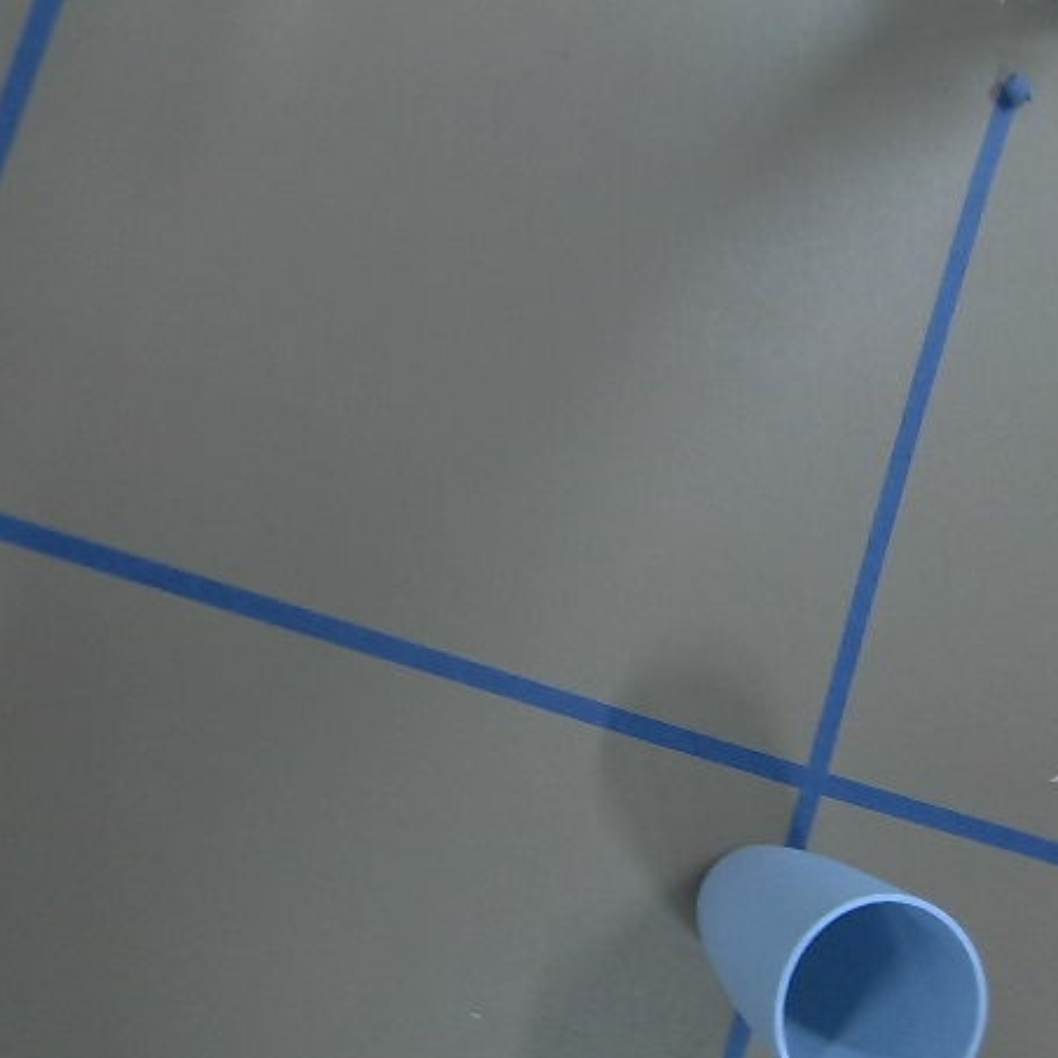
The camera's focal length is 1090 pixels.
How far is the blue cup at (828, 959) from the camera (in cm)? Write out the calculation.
Actual size ~ 9.9 cm
Opposite edges: (710, 959), (979, 959)
Size in the image = 979 - 710 = 269 px
Depth = focal length * actual size / size in the image = 1090 * 9.9 / 269 = 40.1 cm
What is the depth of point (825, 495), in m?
0.481
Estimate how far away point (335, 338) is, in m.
0.442
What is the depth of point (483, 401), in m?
0.453
